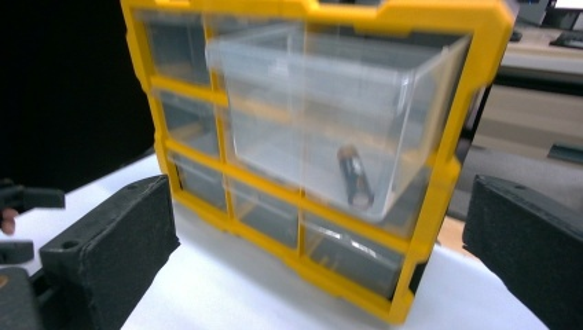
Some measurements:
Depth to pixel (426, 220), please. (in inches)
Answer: 9.6 inches
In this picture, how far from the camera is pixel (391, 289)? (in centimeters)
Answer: 31.3 centimeters
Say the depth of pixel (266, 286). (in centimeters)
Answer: 36.9 centimeters
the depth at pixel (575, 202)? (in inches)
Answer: 56.1 inches
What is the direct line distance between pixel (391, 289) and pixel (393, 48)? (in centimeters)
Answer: 23.9 centimeters
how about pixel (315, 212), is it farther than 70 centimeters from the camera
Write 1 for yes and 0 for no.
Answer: 0
